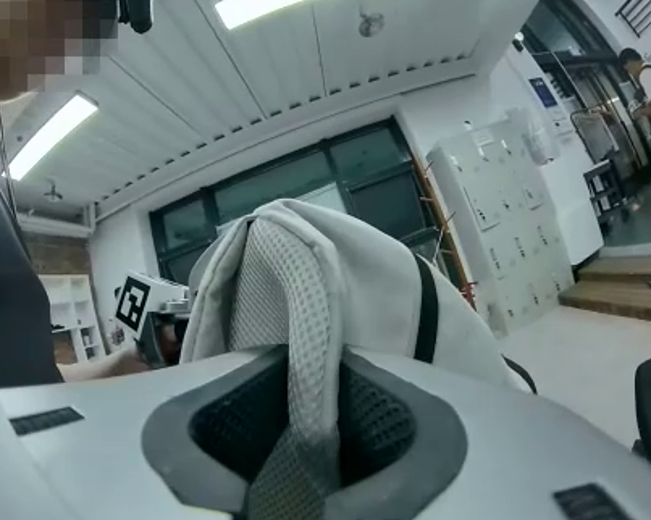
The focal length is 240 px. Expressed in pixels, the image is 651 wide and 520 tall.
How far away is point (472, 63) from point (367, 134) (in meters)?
1.81

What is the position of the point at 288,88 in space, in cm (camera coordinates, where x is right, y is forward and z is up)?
(-38.8, 224.2, 185.2)

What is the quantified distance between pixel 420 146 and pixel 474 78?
139.9cm

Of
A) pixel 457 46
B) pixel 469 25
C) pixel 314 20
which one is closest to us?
pixel 314 20

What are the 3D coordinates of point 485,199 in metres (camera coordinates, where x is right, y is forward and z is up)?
(1.494, 2.028, 0.525)

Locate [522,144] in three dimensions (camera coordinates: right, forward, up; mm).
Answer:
(2070, 2001, 1123)

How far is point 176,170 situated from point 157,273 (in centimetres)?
151.9

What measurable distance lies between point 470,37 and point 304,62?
7.022 feet

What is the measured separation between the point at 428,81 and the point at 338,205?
78.79 inches

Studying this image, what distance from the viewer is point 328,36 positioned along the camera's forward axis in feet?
5.51

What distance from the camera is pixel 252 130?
2.69m

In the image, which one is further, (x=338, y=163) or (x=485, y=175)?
(x=338, y=163)

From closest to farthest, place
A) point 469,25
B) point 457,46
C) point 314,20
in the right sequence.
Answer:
point 314,20 → point 469,25 → point 457,46

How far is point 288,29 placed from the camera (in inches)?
58.66

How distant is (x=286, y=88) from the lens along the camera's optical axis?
7.324 ft

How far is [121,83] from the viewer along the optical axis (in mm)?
1302

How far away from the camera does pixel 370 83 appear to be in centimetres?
255.3

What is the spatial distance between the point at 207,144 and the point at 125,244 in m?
1.92

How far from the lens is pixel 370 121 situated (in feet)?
9.64

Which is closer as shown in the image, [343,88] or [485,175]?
[485,175]

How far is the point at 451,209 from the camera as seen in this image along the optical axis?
235.7 centimetres

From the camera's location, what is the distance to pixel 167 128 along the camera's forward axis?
6.906 feet

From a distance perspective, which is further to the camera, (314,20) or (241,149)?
(241,149)
